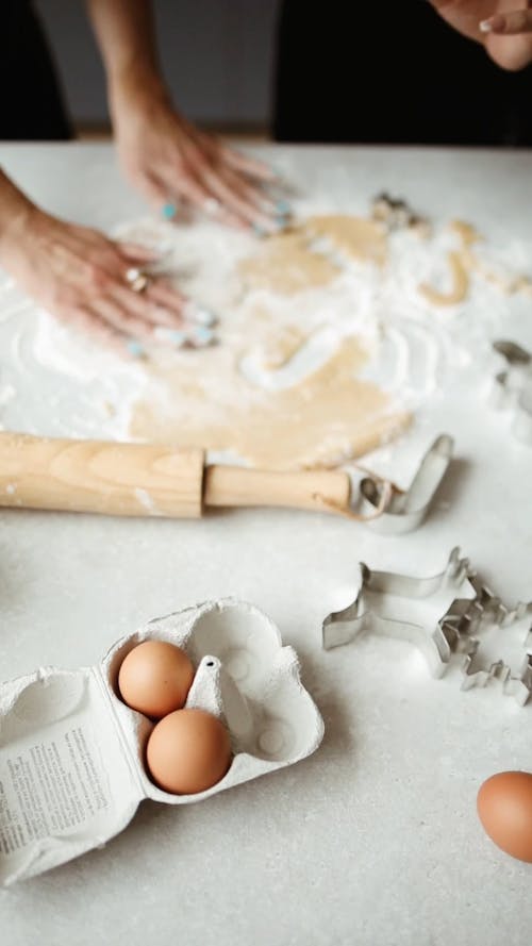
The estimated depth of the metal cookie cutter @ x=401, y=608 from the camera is 81.9 cm.
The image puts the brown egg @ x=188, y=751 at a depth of 69.8 cm.
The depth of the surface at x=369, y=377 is 94.6 cm.
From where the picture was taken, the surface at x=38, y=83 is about 119.6 cm away.
